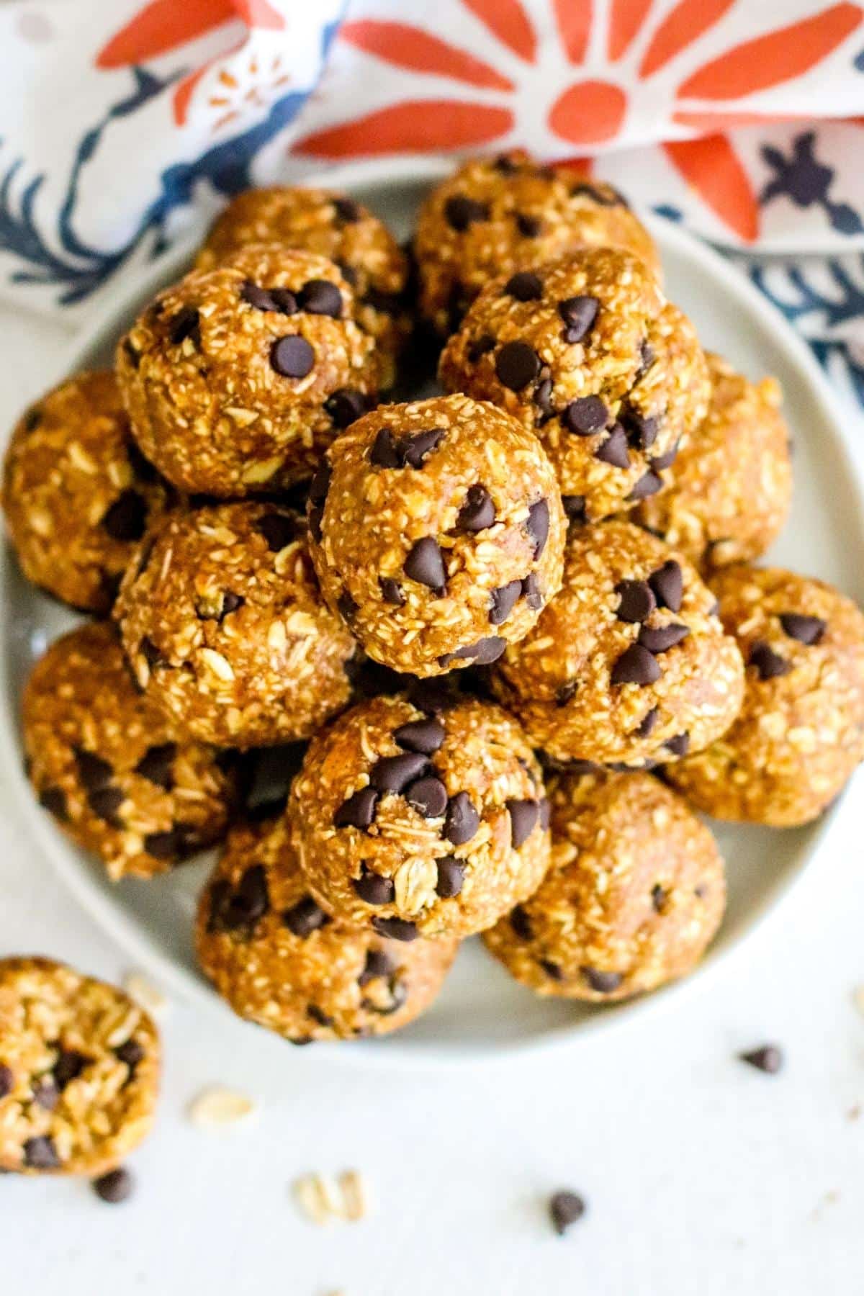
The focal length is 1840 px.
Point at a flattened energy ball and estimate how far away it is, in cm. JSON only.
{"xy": [437, 533], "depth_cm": 25.8}
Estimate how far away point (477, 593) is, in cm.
26.0
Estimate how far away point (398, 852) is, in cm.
27.5
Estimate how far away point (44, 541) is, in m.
0.32
